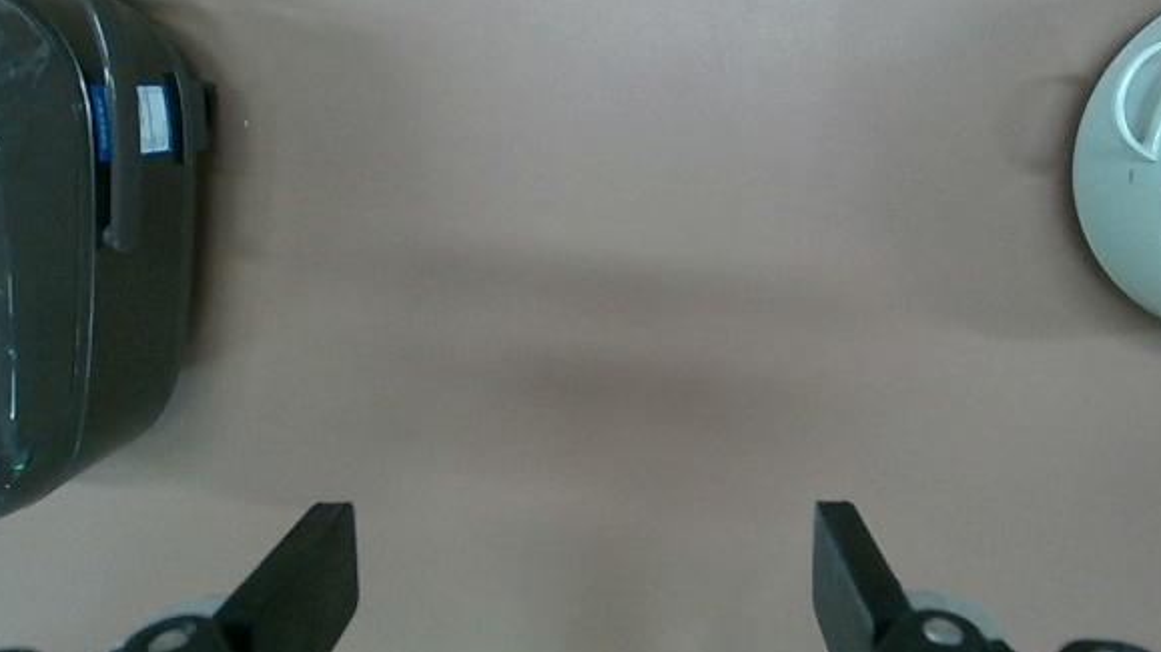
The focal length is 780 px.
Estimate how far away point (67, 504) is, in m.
0.654
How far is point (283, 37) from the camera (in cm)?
58.3
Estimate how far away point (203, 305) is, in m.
0.620
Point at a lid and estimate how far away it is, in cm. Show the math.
Location: (39, 117)
Opposite edges: (41, 19), (41, 484)
Apparent size = 484 - 19 = 465 px
Real size ≈ 28.4 cm
Distance = focal length · real size / apparent size = 780 · 28.4 / 465 = 47.6 cm
